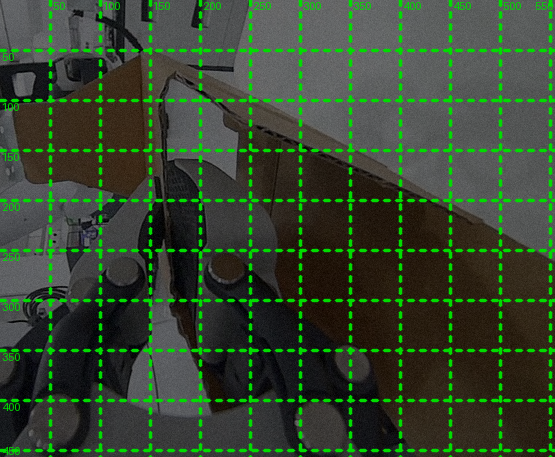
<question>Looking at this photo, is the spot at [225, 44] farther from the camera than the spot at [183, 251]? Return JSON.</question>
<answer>{"answer": true}</answer>
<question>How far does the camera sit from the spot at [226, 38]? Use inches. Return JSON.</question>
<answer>{"answer_in": 32.1}</answer>
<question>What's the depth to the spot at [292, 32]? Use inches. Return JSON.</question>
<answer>{"answer_in": 17.8}</answer>
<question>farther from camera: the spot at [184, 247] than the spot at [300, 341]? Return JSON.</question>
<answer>{"answer": true}</answer>
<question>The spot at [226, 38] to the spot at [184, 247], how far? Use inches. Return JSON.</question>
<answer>{"answer_in": 33.8}</answer>
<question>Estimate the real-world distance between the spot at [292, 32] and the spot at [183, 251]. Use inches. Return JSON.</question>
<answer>{"answer_in": 17.3}</answer>
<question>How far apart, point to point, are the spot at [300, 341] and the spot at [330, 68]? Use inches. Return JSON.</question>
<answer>{"answer_in": 14.8}</answer>
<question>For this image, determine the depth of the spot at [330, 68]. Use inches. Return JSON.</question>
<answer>{"answer_in": 15.4}</answer>
